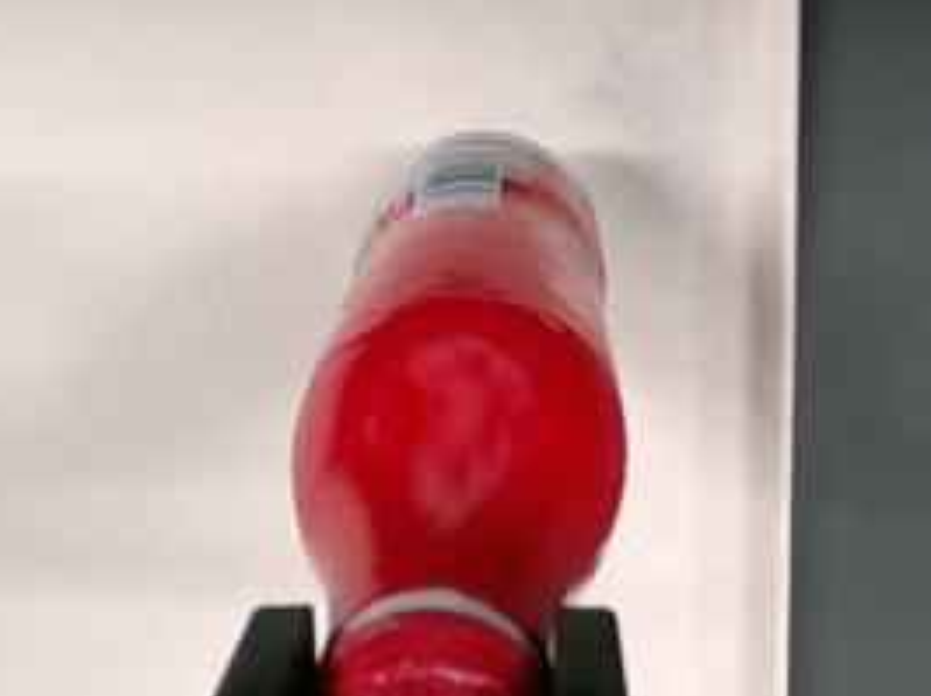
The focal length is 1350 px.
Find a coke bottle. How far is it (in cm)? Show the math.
Location: (463, 410)
Endpoints: (302, 529), (607, 529)
Span in the image = 607 - 302 = 305 px
Physical span ≈ 4.1 cm
Distance = focal length · physical span / span in the image = 1350 · 4.1 / 305 = 18.1 cm
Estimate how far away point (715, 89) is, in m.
0.344
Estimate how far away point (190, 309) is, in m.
0.360
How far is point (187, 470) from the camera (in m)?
0.366
